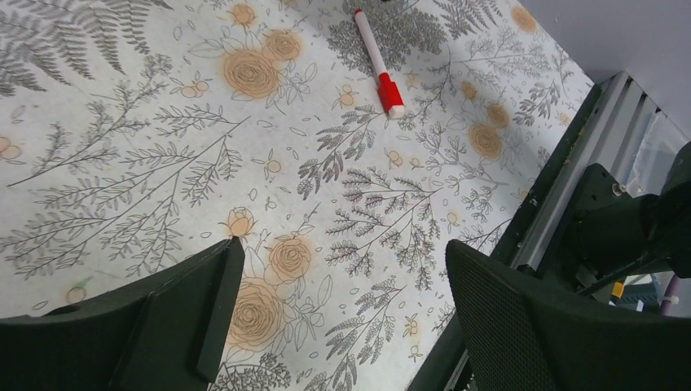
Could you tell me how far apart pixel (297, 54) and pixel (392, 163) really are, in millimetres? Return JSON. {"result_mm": 118}
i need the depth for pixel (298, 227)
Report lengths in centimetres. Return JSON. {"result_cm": 23.7}
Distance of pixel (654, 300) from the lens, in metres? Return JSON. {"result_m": 0.343}
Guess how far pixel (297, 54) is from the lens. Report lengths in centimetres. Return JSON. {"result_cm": 28.5}
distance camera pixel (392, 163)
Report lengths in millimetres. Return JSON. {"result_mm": 284}
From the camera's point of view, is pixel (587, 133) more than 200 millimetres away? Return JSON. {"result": true}
